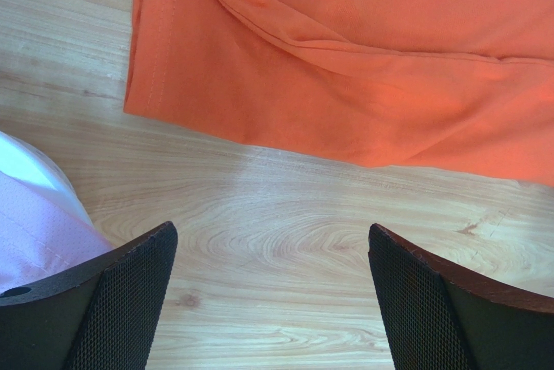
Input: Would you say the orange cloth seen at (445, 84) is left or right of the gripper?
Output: right
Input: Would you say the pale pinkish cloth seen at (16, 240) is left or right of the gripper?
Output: left
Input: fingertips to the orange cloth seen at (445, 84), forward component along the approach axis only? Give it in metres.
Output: 0.142 metres
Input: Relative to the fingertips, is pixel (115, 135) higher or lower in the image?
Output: higher
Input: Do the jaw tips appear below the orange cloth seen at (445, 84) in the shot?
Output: yes
